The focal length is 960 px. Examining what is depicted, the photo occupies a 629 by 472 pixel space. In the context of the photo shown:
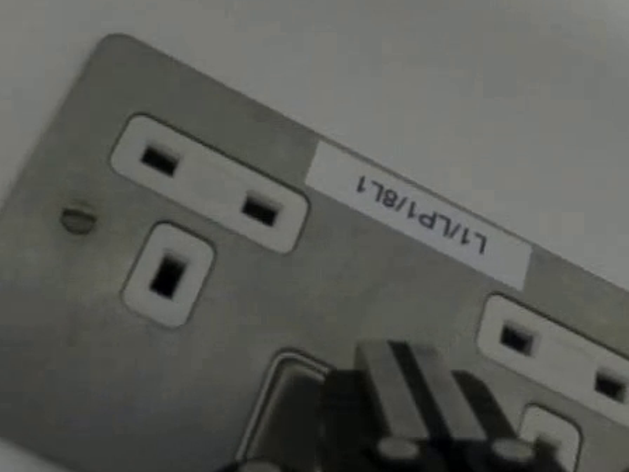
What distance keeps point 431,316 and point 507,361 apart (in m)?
0.02

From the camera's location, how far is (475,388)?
15.5 cm

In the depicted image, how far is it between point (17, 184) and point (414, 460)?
0.10 meters

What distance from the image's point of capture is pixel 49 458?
15.7 centimetres

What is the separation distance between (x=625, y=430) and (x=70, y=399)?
0.11 meters

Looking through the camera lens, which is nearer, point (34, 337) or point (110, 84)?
point (34, 337)

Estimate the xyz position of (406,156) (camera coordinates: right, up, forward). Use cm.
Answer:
(1.9, 1.7, 21.1)

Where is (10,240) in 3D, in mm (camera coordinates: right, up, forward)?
(-55, -1, 170)

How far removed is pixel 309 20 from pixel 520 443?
119mm

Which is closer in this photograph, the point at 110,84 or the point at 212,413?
the point at 212,413

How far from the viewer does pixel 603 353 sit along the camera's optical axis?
20.8 centimetres

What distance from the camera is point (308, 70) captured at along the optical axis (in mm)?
212

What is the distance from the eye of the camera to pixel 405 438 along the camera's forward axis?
12.7cm

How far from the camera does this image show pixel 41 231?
173 millimetres

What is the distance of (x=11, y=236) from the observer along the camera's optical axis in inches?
6.74

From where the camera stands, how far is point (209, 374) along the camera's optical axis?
0.569 feet

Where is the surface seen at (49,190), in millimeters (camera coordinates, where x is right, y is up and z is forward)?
(-50, 9, 178)

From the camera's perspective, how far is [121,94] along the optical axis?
0.630 feet
